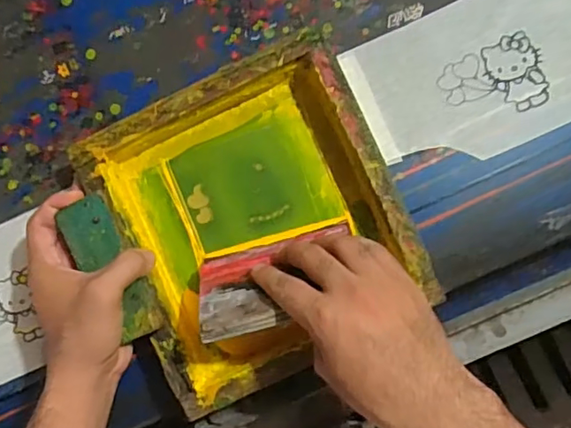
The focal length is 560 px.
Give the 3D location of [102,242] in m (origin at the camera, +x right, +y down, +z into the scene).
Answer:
(-0.145, 0.023, 0.435)

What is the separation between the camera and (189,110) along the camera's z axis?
461 mm

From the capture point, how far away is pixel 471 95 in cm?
49.4

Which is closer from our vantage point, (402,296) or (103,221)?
(402,296)

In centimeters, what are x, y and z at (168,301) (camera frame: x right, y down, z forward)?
(-9.9, 7.4, 46.7)

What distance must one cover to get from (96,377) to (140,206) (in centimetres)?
16.1

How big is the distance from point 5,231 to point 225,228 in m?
0.205

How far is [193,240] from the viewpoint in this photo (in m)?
0.497

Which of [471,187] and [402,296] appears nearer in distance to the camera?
[402,296]

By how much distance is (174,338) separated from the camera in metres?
0.452

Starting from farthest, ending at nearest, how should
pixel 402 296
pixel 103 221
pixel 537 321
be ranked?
pixel 537 321, pixel 103 221, pixel 402 296

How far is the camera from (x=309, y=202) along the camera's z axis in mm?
493

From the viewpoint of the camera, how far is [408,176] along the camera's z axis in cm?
49.4

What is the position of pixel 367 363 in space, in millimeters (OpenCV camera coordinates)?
(49, 90, 337)

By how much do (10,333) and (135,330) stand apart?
15.5 centimetres

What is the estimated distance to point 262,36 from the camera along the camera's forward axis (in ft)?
1.676

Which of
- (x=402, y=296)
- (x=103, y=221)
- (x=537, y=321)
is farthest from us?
(x=537, y=321)

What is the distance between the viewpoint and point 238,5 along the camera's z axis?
514 mm

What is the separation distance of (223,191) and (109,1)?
209 mm

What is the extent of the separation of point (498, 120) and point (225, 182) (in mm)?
241

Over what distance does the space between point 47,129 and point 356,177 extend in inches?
11.32

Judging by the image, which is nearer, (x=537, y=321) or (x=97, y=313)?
(x=97, y=313)

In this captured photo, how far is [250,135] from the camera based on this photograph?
500 mm
